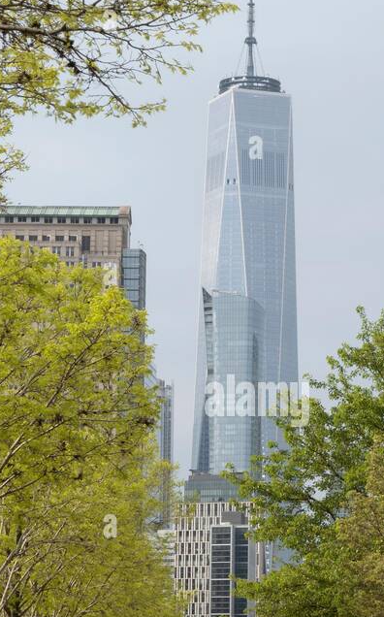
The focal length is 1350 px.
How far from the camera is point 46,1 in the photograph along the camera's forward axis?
8.19 m

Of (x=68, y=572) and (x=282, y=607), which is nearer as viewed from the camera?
(x=68, y=572)

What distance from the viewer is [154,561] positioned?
4270cm

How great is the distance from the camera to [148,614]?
42934 mm

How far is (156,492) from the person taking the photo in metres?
44.2

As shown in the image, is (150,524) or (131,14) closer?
(131,14)

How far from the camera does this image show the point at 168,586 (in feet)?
186

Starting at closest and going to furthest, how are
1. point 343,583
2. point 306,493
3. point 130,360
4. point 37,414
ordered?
point 37,414 < point 130,360 < point 343,583 < point 306,493

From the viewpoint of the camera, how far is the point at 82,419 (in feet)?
54.5

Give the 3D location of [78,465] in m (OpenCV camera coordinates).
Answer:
(-1.61, 2.21, 19.05)

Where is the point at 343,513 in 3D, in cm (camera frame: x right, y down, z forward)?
(472, 636, 4152)

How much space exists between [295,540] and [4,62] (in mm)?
31808

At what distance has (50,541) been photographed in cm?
2199

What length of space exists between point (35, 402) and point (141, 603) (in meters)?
26.1

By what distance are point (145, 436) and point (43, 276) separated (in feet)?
8.67

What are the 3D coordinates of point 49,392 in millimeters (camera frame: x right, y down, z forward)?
(-1730, 1025, 16536)

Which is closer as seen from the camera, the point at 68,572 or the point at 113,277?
the point at 113,277

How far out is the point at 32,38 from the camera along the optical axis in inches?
325

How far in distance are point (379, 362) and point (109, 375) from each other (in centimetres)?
2388

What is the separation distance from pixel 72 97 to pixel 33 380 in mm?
7510

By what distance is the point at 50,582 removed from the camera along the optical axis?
25.8 meters

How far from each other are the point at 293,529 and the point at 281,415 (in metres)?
5.00

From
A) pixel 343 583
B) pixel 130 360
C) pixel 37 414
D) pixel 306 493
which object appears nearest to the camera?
pixel 37 414
